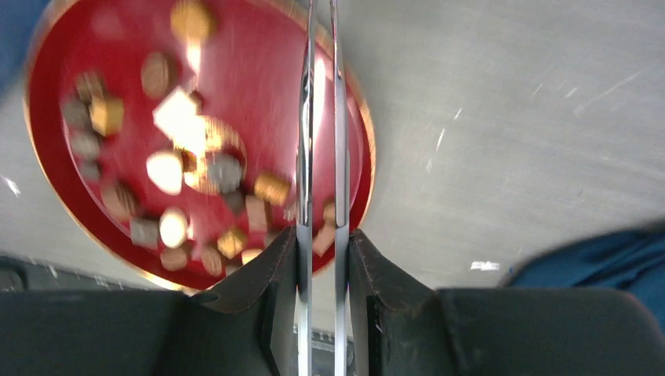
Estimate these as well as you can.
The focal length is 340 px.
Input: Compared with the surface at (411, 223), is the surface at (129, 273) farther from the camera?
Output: Yes
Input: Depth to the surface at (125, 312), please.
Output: 3.3 centimeters, roughly.
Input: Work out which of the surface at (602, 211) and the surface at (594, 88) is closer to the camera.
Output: Closer: the surface at (594, 88)
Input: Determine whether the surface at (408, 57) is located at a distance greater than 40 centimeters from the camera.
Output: No
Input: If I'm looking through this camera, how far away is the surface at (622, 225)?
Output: Looks like 31.6 centimeters.
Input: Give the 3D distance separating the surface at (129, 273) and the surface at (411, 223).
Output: Around 32.7 centimeters, point to point.
